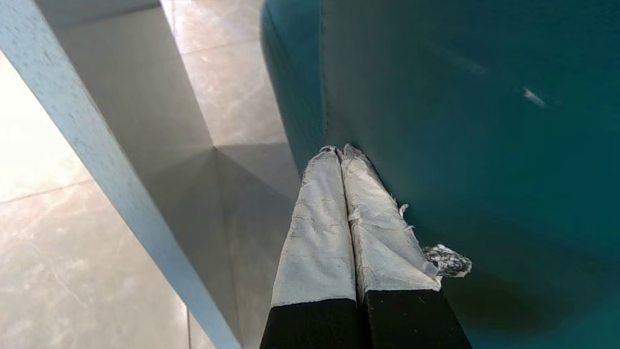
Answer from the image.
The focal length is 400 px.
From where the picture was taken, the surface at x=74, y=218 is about 41.4 in away.
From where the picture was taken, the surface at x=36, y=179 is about 46.5 in away.
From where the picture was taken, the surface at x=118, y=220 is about 40.7 in away.
